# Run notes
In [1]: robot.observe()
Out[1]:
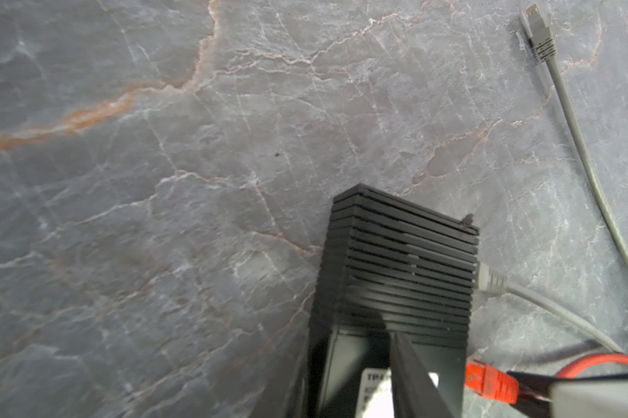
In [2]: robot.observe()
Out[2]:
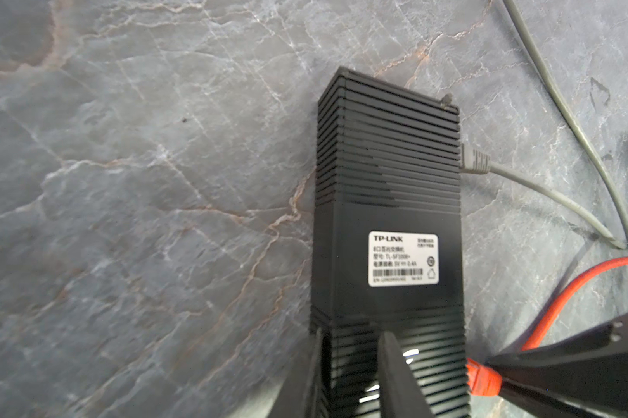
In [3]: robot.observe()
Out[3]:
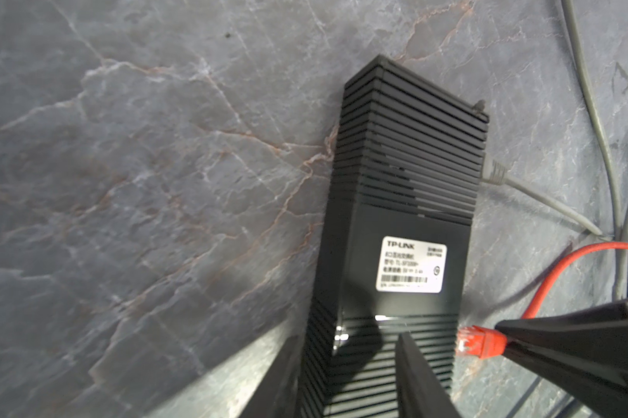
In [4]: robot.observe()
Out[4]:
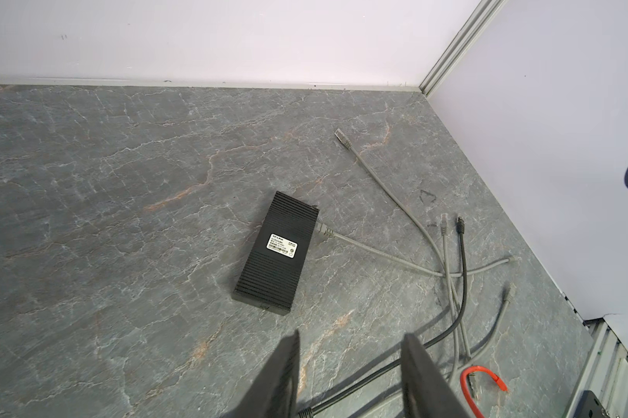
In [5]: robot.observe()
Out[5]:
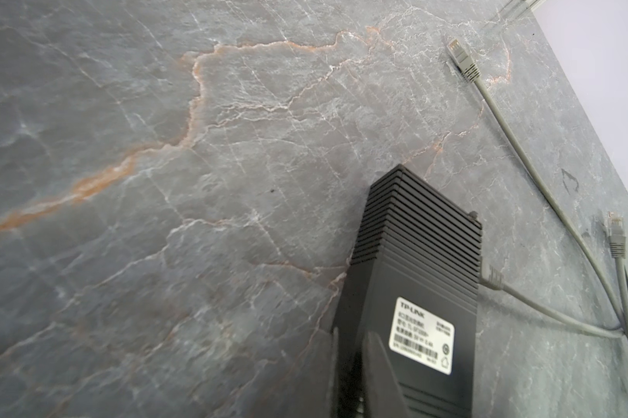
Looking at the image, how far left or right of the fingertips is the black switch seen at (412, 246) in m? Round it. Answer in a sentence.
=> The side offset from the fingertips to the black switch seen at (412, 246) works out to 0.03 m right.
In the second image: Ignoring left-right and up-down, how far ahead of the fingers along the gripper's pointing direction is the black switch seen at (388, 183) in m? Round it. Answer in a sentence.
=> The gripper's remaining advance to be level with the black switch seen at (388, 183) is 0.04 m.
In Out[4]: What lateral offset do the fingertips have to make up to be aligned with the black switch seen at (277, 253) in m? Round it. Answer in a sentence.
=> Measured left/right from the fingertips, the black switch seen at (277, 253) sits 0.08 m left.
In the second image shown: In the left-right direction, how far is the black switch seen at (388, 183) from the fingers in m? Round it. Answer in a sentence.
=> Relative to the jaws, the side-to-side position of the black switch seen at (388, 183) is 0.02 m right.
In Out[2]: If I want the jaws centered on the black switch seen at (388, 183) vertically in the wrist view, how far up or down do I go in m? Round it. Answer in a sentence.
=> To line the gripper up with the black switch seen at (388, 183) in its own frame, it must move 0.05 m up.
